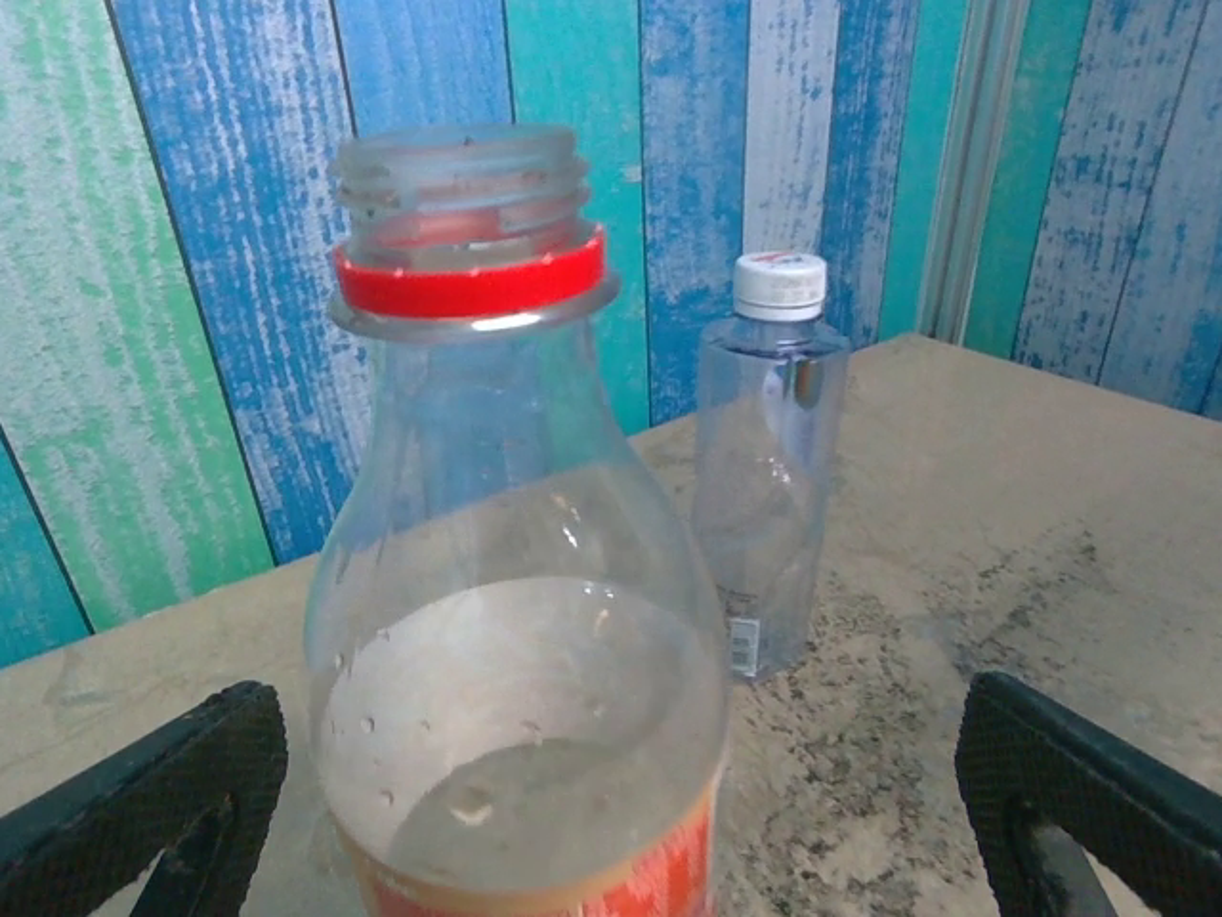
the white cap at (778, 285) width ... 1.2 inches.
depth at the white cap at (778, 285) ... 10.0 inches.
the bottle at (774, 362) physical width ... 2.0 inches.
